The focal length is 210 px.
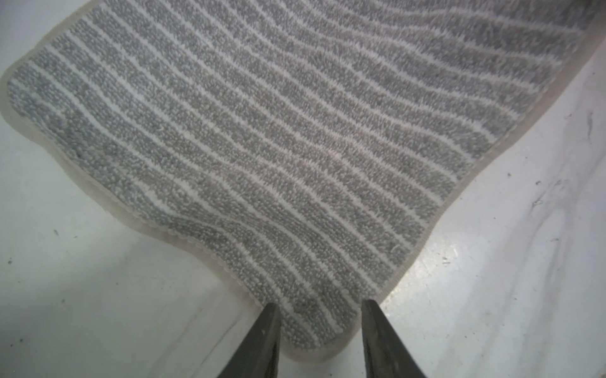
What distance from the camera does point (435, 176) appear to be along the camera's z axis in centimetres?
11.6

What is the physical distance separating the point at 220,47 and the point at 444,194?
0.485 ft

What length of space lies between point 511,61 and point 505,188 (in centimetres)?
7.2

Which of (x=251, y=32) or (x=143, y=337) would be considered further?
(x=251, y=32)

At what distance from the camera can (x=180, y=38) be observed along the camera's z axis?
12.1 centimetres

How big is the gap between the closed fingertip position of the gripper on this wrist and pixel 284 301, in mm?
16

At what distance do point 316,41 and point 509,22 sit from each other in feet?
0.39

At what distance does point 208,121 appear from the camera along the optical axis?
0.12 m

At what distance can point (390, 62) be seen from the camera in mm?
122

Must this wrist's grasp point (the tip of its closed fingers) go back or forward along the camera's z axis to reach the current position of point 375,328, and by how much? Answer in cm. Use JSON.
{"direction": "back", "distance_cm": 2.2}

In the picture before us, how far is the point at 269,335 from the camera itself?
73mm

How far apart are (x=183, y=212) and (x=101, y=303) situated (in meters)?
0.06

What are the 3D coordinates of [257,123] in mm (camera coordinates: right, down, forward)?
(-27, -34, 116)

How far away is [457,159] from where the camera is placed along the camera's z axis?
0.386 feet

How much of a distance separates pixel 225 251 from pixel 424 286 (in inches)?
4.11

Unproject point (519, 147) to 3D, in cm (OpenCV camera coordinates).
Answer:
(12.1, -2.2, 12.1)

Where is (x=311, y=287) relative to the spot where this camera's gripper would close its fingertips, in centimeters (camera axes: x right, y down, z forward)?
(0.2, -0.3, 1.2)

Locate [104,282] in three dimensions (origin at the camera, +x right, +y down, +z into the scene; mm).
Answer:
(-100, 44, 104)

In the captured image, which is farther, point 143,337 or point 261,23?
point 261,23

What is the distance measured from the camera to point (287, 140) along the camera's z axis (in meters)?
0.12

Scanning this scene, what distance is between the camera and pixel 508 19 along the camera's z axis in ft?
0.42

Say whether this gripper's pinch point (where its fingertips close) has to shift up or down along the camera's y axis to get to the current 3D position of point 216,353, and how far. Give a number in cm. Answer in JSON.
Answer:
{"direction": "down", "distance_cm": 2.5}

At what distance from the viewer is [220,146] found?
113 mm

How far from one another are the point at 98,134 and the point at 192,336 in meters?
0.11

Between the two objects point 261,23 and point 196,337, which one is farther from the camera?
point 261,23
